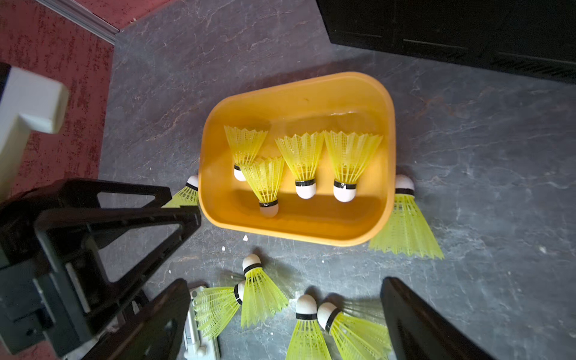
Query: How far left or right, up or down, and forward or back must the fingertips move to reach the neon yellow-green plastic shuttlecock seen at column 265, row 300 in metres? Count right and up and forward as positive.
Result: -0.025, -0.149, 0.095
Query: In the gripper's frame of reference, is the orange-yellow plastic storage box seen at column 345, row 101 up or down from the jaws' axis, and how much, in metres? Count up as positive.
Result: 0.053
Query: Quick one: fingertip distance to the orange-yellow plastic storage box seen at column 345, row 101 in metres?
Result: 0.219
